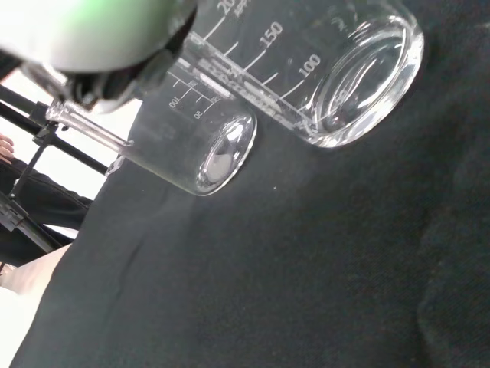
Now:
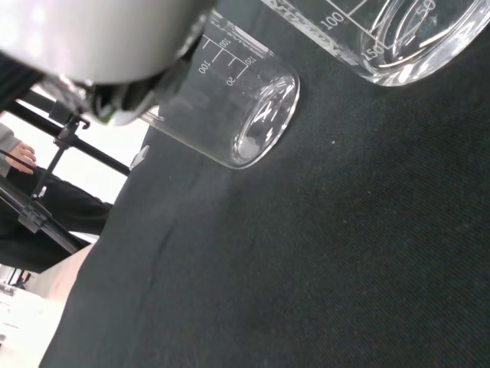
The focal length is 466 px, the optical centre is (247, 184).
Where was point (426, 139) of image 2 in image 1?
[339, 199]
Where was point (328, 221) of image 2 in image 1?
[265, 256]
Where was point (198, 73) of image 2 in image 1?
[168, 107]
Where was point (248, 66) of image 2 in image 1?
[213, 103]
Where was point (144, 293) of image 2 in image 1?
[112, 301]
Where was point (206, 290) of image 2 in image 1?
[165, 305]
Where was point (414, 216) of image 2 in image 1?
[323, 262]
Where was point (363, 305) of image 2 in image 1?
[281, 331]
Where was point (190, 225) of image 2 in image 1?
[156, 242]
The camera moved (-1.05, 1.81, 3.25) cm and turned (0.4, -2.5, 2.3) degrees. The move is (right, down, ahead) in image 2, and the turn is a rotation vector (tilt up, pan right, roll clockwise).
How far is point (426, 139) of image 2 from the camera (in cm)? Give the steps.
In image 1: (339, 199)
Lens distortion: small
With the camera's turn undone = (339, 199) rotated by (-0.4, 2.5, -2.3) degrees = (361, 198)
Parallax in x = 361 - 426 = -65 px
Pixels from centre = 361 - 247 = 114 px
Depth = (focal length * move right - pixels from centre * move ahead) / parallax = (466 * (-1.05) - 114 * 3.25) / (-65) = (-489.3 - 370.5) / (-65) = -859.8 / (-65) = 13.2 cm
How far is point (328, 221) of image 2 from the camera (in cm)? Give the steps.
In image 1: (265, 256)
Lens distortion: small
With the camera's turn undone = (265, 256) rotated by (-0.4, 2.5, -2.3) degrees = (288, 258)
Parallax in x = 288 - 328 = -40 px
Pixels from centre = 288 - 247 = 41 px
Depth = (focal length * move right - pixels from centre * move ahead) / parallax = (466 * (-1.05) - 41 * 3.25) / (-40) = (-489.3 - 133.25) / (-40) = -622.55 / (-40) = 15.6 cm
